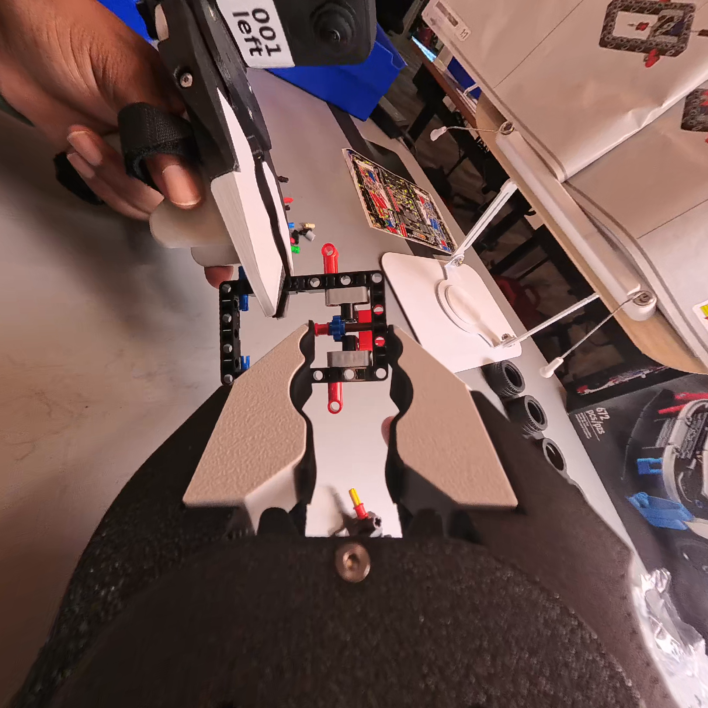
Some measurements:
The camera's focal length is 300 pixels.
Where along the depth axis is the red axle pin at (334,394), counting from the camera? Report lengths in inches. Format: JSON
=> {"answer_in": 6.0}
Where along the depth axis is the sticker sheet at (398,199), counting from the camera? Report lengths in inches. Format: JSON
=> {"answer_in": 18.7}
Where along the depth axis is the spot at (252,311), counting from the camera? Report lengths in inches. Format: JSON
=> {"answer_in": 9.0}
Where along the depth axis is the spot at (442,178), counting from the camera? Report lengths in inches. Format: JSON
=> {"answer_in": 75.2}
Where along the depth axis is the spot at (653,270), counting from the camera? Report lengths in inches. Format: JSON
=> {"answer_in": 8.6}
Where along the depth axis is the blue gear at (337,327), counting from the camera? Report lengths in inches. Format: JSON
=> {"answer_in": 5.9}
